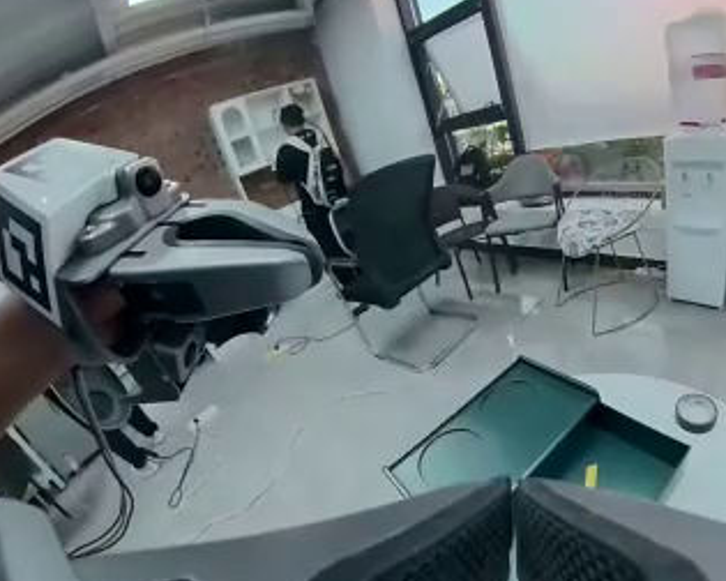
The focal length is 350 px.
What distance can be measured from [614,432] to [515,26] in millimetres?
2975

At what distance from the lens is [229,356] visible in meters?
3.38

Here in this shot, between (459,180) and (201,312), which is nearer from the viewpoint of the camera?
(201,312)

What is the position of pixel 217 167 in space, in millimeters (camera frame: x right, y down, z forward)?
(-1559, -1253, 3769)

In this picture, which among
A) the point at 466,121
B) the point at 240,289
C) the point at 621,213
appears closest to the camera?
the point at 240,289

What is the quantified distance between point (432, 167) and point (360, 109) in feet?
8.26

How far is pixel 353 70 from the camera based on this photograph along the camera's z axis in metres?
3.56

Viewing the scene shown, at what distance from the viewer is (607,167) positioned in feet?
6.83

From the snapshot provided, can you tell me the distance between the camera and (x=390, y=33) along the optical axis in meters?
3.02

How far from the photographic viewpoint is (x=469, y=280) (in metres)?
2.69

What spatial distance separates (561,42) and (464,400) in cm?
250.1

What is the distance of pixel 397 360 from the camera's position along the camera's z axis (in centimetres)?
213.2

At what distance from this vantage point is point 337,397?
6.819ft

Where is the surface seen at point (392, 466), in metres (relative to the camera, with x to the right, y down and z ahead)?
(0.027, 0.224, 0.425)

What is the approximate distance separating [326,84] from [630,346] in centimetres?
421.5

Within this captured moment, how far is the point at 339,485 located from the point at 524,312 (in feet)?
4.66

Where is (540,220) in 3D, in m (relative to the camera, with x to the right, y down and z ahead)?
(1.087, -0.470, 1.990)

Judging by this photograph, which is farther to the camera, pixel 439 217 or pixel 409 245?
pixel 439 217

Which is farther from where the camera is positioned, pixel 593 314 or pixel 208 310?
pixel 593 314

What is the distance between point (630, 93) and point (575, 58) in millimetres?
485

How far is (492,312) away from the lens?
84.59 inches

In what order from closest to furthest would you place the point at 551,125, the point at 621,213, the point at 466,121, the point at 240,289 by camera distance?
the point at 240,289, the point at 621,213, the point at 551,125, the point at 466,121

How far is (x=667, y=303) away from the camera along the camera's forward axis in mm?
1411
